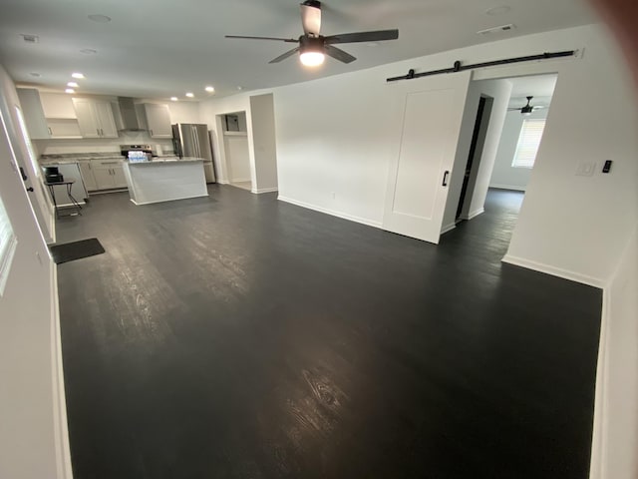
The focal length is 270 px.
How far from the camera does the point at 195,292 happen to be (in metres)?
2.72

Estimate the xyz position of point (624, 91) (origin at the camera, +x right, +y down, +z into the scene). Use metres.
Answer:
(2.75, -1.33, 2.43)

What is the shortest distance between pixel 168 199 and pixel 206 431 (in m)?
6.03

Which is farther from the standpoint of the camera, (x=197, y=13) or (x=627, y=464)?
(x=197, y=13)

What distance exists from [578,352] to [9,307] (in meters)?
3.44

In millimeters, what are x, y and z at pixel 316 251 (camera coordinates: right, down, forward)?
(-34, 171, 3709)

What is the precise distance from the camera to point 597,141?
2.65m

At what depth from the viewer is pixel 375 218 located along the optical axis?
4.72 metres

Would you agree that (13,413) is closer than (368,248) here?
Yes

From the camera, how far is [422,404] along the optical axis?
1621mm

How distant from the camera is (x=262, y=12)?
2.35 m

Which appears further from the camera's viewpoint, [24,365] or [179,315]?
[179,315]

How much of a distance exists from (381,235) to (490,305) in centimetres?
203

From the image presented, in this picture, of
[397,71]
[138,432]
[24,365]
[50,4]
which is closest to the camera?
[24,365]

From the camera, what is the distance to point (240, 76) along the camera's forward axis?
4.72m

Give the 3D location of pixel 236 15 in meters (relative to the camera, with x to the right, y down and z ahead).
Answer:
(-0.73, -1.99, 2.41)

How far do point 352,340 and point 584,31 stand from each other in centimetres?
353

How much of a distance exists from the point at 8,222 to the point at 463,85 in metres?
4.33

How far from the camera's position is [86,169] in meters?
6.76

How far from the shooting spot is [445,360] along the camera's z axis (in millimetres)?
1933

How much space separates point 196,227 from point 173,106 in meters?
5.68

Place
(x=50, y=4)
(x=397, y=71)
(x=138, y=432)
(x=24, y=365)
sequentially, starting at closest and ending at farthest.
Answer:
(x=24, y=365), (x=138, y=432), (x=50, y=4), (x=397, y=71)

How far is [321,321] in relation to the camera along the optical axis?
232 cm
